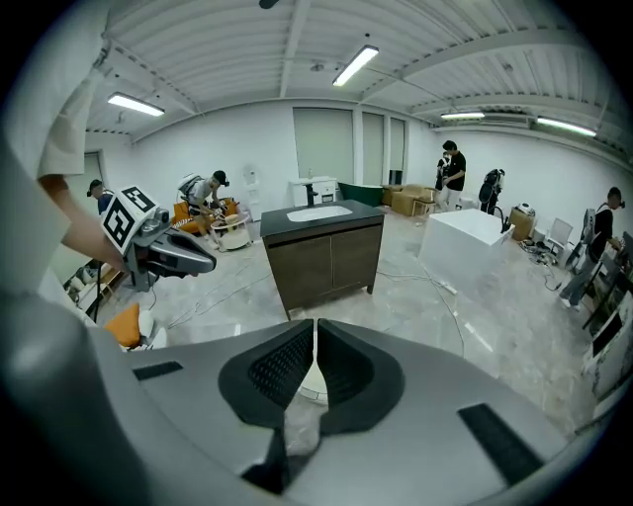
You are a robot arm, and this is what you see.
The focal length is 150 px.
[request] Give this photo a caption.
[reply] Several people work around a bright white room, seen past the dark fingers of a gripper.
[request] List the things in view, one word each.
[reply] Cabinet, gripper, people, boxes, lights, windows, backpack, cables
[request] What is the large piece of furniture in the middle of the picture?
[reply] It is a brown cabinet with a dark top and a white basin set into it.
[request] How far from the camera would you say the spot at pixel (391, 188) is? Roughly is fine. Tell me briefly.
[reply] 3.4 m from the camera.
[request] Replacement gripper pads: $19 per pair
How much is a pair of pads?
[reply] $19 per pair
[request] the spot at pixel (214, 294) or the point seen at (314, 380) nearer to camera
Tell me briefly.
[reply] Going with the point seen at (314, 380).
